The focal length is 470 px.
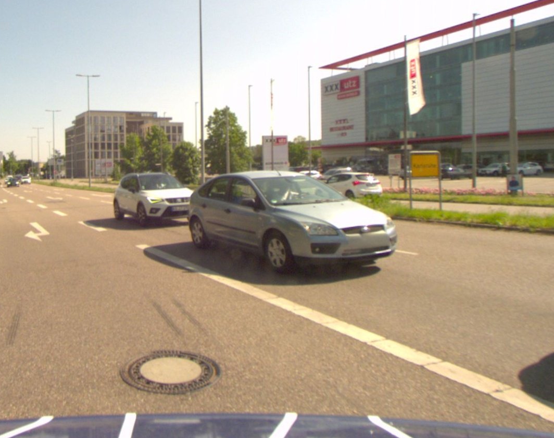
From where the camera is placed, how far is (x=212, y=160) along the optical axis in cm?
5979

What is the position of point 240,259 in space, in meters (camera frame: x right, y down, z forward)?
(-0.70, 0.68, 8.25)

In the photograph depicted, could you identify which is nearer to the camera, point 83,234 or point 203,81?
point 83,234

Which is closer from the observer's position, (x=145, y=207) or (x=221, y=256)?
(x=221, y=256)

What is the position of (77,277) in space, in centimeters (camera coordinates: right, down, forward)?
(-323, 100, 727)

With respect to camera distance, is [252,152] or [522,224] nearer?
[522,224]

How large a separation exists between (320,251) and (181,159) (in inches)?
2619

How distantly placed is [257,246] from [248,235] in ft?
0.98

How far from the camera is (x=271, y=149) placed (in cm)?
5270

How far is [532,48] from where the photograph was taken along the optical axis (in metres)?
93.6

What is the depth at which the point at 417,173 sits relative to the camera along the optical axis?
46.2ft

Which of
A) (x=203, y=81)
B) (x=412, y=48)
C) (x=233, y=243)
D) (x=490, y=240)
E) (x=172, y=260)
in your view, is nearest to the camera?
(x=233, y=243)

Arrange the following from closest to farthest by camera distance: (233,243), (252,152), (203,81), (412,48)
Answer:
(233,243), (203,81), (412,48), (252,152)

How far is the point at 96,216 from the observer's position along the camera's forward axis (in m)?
17.4

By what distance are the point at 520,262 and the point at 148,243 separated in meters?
6.87

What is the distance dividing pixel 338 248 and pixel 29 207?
21.8m

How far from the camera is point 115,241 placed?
1110cm

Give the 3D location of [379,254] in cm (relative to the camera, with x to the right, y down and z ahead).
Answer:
(121, 44, 707)

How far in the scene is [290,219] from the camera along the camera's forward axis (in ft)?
24.4

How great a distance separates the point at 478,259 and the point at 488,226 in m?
3.04

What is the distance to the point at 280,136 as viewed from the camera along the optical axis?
174 feet

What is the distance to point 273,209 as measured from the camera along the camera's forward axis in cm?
888

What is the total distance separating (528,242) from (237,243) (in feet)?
20.2
